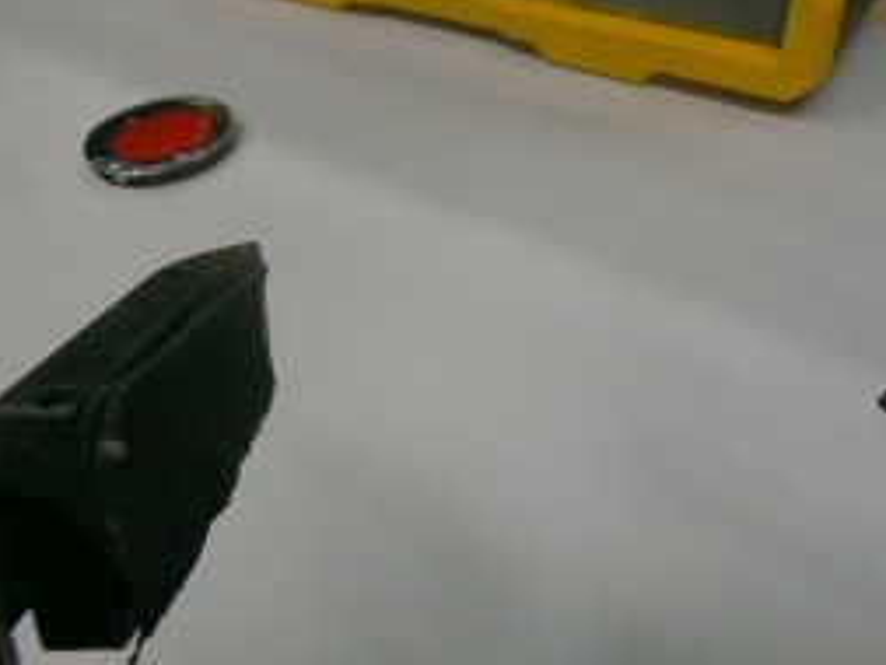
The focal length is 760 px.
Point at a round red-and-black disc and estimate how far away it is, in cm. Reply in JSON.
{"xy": [169, 134], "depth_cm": 32.1}
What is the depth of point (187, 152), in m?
0.308
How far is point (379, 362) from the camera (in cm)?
22.6
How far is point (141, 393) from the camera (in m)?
0.066
